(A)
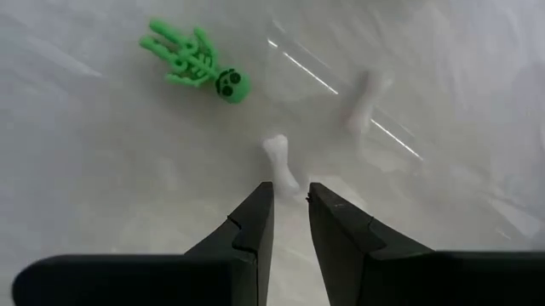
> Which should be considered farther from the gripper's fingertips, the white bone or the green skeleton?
green skeleton
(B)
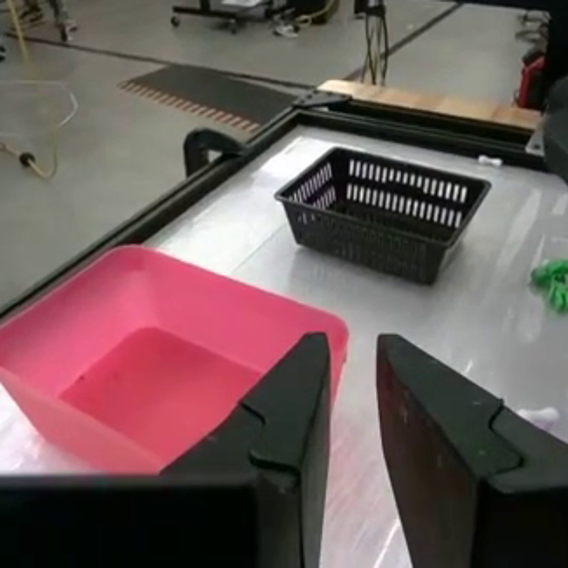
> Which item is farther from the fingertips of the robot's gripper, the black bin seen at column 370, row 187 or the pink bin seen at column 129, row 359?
black bin
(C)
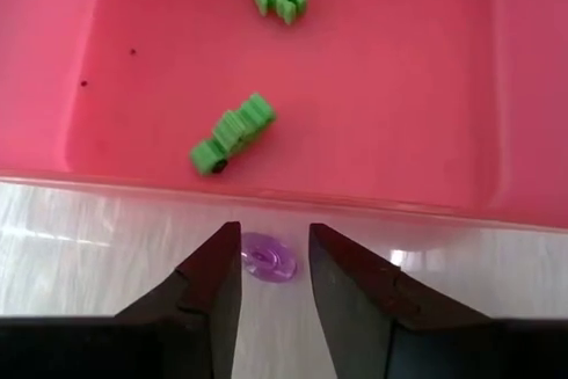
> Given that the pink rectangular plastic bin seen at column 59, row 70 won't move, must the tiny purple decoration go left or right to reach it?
left
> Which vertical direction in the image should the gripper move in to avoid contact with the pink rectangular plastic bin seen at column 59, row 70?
down
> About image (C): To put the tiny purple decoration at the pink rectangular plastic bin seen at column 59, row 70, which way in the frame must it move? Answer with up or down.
up
